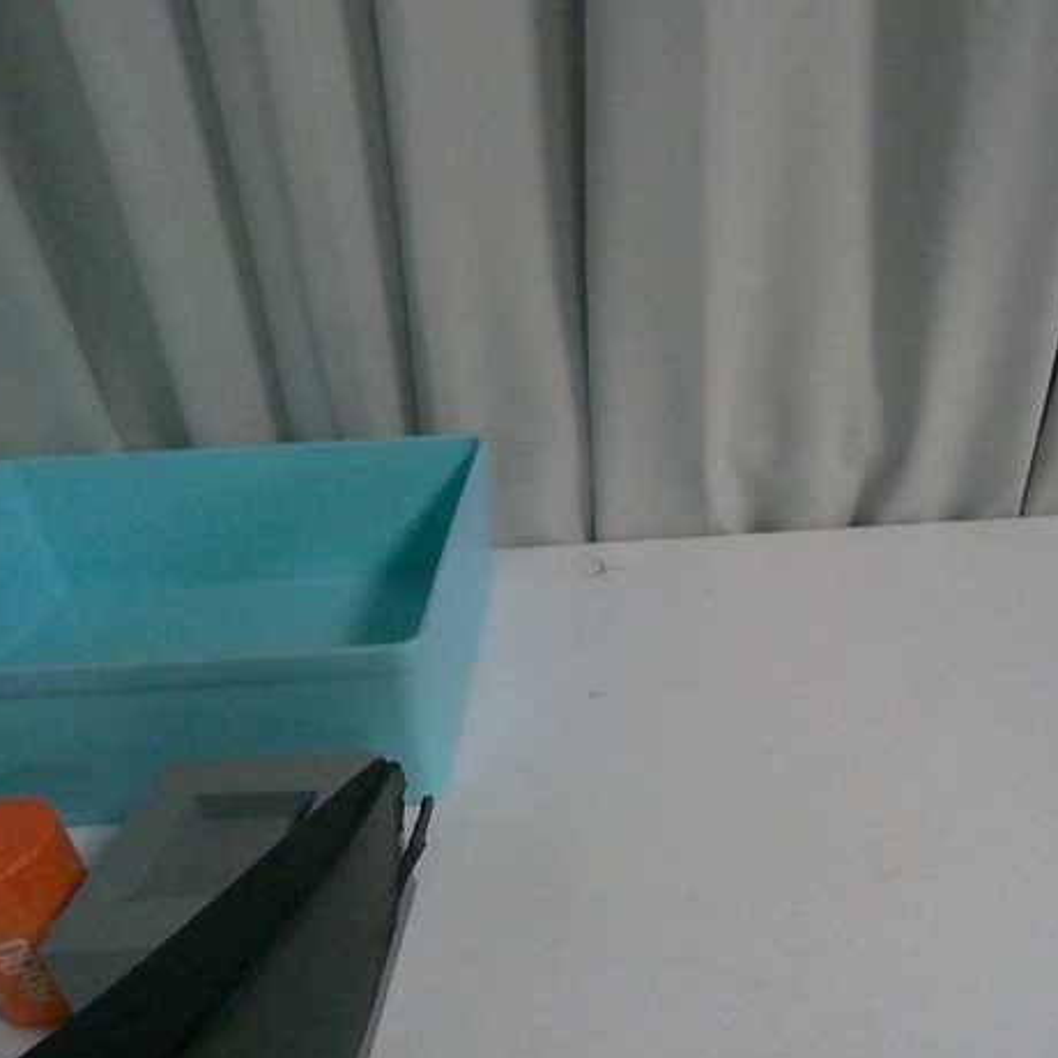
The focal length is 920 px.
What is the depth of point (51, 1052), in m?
0.062
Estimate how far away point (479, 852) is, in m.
0.431
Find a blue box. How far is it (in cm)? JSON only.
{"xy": [302, 608], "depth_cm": 60.6}
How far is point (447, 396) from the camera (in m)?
0.597
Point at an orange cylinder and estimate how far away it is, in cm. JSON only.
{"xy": [5, 868], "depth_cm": 32.8}
